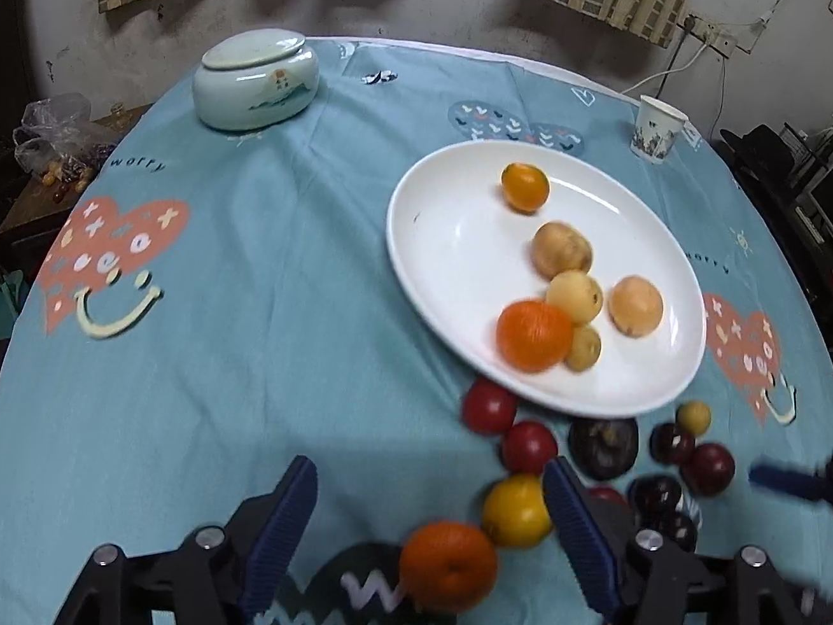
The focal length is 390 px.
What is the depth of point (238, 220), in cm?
25.3
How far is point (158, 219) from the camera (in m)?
0.24
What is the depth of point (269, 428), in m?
0.20
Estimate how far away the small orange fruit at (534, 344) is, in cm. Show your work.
Real size ≈ 4.1 cm
Edges: (534, 300), (534, 372)
Size in pixels = 372 - 300 = 72 px
Distance from the camera = focal length * real size / size in pixels = 390 * 4.1 / 72 = 22.2 cm
